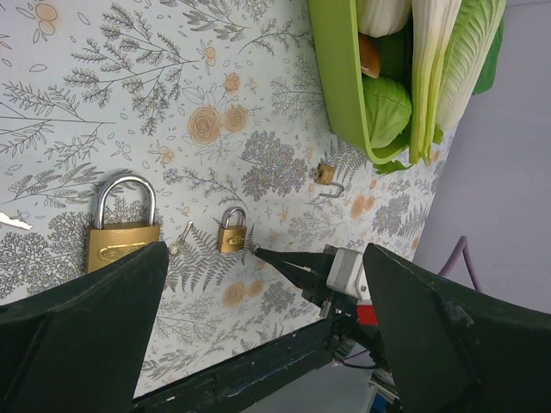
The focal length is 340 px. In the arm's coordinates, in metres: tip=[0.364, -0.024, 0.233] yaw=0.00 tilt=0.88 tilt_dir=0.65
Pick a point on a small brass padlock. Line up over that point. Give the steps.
Small brass padlock: pixel (232, 236)
Where the gripper would land: (97, 161)
Gap right in the picture ≈ 0.137 m
Gap up in the picture ≈ -0.117 m
Picture right, in the arm's axes = (cos(yaw), sin(yaw)) = (cos(0.00), sin(0.00)) = (1.000, 0.000)
Picture up, in the arm's axes = (-sin(yaw), cos(yaw)) = (0.000, 1.000)
Move = gap right × picture right + gap up × picture up = 0.137 × (1.000, 0.000) + (-0.117) × (0.000, 1.000) = (0.137, -0.117) m
New position = tip + move = (0.364, -0.024) + (0.137, -0.117) = (0.501, -0.141) m
Distance to move = √(0.137² + (-0.117)²) = 0.180 m
Lined up to begin with (within 0.02 m)? 0.180 ≥ 0.02, so no
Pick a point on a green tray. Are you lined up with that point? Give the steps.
Green tray: pixel (333, 17)
Where the gripper would land: (97, 161)
Gap right in the picture ≈ 0.241 m
Gap up in the picture ≈ 0.127 m
Picture right, in the arm's axes = (cos(yaw), sin(yaw)) = (cos(0.00), sin(0.00)) = (1.000, 0.000)
Picture up, in the arm's axes = (-sin(yaw), cos(yaw)) = (0.000, 1.000)
Move = gap right × picture right + gap up × picture up = 0.241 × (1.000, 0.000) + 0.127 × (0.000, 1.000) = (0.241, 0.127) m
New position = tip + move = (0.364, -0.024) + (0.241, 0.127) = (0.605, 0.103) m
Distance to move = √(0.241² + 0.127²) = 0.272 m
Lined up (within 0.02 m)? 0.272 ≥ 0.02, so no
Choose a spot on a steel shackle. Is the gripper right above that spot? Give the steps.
Steel shackle: pixel (119, 180)
Where the gripper would land: (97, 161)
Gap right in the picture ≈ 0.013 m
Gap up in the picture ≈ -0.018 m
Picture right, in the arm's axes = (cos(yaw), sin(yaw)) = (cos(0.00), sin(0.00)) = (1.000, 0.000)
Picture up, in the arm's axes = (-sin(yaw), cos(yaw)) = (0.000, 1.000)
Move = gap right × picture right + gap up × picture up = 0.013 × (1.000, 0.000) + (-0.018) × (0.000, 1.000) = (0.013, -0.018) m
New position = tip + move = (0.364, -0.024) + (0.013, -0.018) = (0.377, -0.042) m
Distance to move = √(0.013² + (-0.018)²) = 0.022 m
Lined up (within 0.02 m)? 0.022 ≥ 0.02, so no
